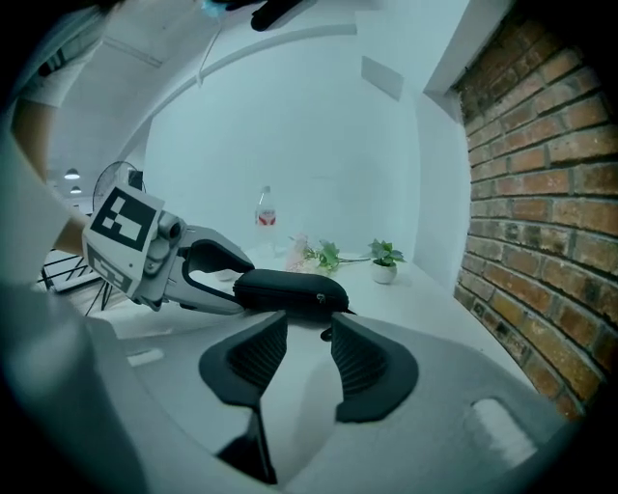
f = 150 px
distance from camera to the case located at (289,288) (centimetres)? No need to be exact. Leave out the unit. 16
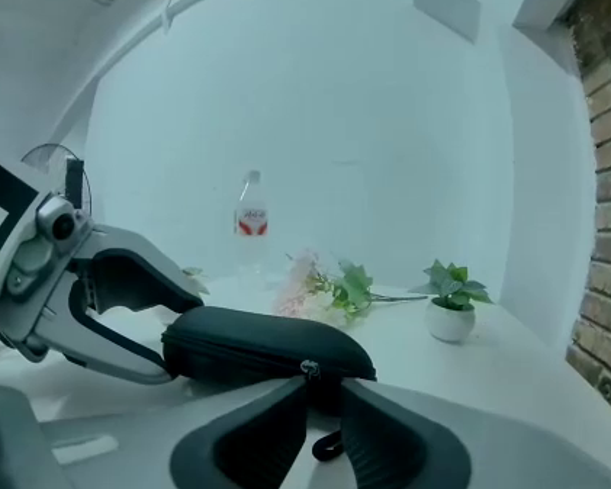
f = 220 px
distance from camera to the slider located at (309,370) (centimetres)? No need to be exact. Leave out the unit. 11
